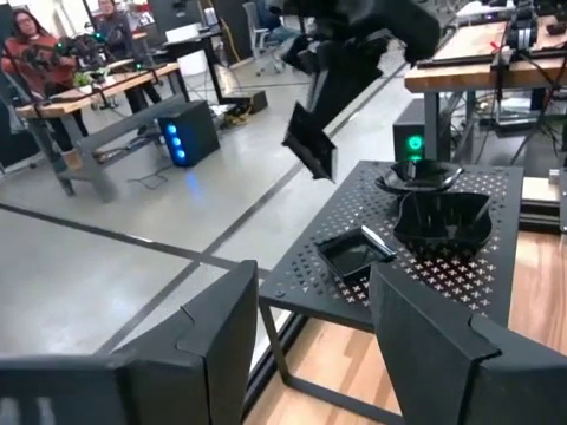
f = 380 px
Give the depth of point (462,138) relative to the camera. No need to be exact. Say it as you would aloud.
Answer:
Two hundred fifty-five centimetres.
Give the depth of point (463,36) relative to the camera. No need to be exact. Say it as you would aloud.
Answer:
One hundred ninety-seven centimetres.
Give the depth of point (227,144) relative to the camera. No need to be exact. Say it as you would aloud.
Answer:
Three hundred ninety-one centimetres.
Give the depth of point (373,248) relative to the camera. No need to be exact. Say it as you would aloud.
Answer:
Thirty-nine centimetres.
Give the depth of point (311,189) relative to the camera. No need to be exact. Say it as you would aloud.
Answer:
Two hundred seventy-five centimetres.
